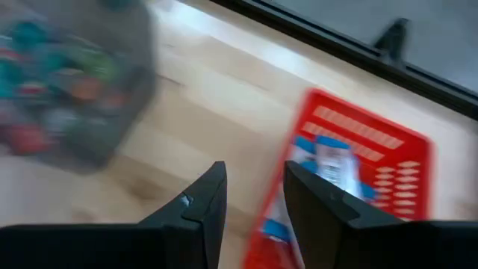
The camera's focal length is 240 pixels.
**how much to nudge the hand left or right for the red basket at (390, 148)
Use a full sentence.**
Lining my fingers up with the red basket at (390, 148) takes a sideways move of 12.8 cm to the right.

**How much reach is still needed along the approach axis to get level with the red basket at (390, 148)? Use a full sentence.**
The approach-axis offset between the TCP and the red basket at (390, 148) is 10.4 cm.

